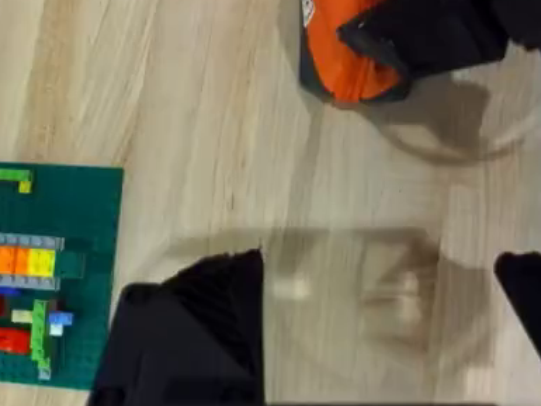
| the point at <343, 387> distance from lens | 34 cm |
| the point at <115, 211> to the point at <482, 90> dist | 27 cm |
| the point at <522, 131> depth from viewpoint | 35 cm |
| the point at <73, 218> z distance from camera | 37 cm |
